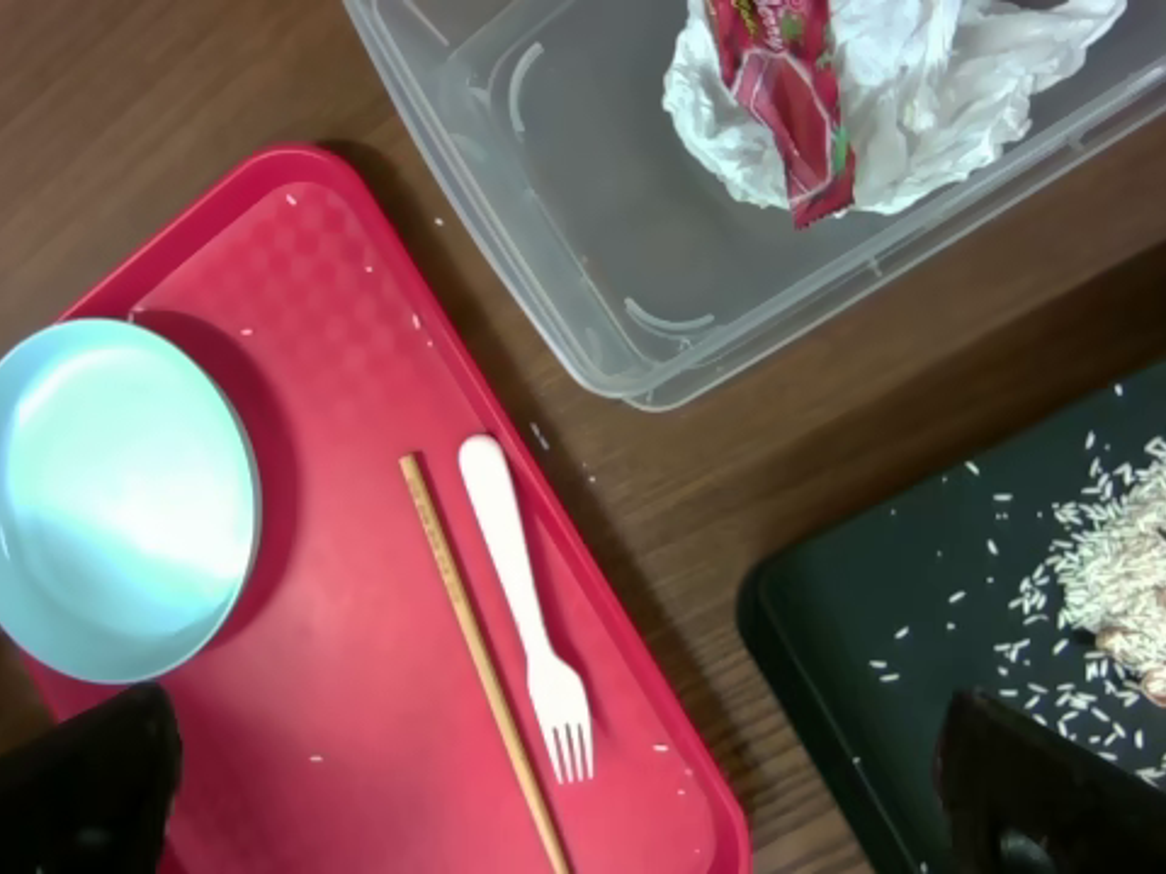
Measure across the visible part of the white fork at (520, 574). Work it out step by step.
Real size ≈ 16.4 cm
Opposite edges: (477, 435), (584, 778)
Size in the image = √((584 - 477)² + (778 - 435)²) = 359 px
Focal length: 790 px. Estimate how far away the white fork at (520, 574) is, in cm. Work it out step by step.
Depth = focal length × real size / size in the image = 790 × 16.4 / 359 = 36.1 cm
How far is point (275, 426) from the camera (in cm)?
39.3
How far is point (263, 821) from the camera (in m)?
0.402
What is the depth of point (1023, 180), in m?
0.312
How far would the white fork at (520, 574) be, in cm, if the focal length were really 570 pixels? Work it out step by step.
Depth = focal length × real size / size in the image = 570 × 16.4 / 359 = 26.0 cm
